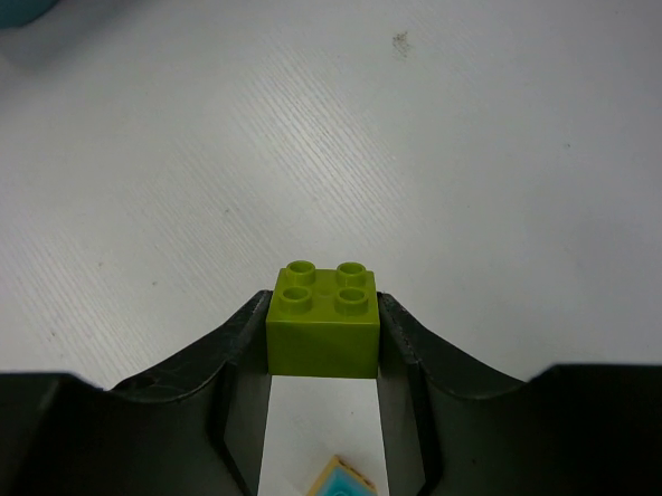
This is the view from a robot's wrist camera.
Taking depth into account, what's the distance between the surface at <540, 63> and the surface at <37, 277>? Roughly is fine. Around 38 cm.
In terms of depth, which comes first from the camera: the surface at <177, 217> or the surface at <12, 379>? The surface at <12, 379>, it seems.
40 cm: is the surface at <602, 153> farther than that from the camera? No.
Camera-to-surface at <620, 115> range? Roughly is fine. 32 cm from the camera.
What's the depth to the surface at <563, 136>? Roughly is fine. The depth is 31 cm.
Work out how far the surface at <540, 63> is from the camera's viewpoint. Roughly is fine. The camera is 32 cm from the surface at <540, 63>.
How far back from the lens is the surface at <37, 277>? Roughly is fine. Estimated at 29 cm.
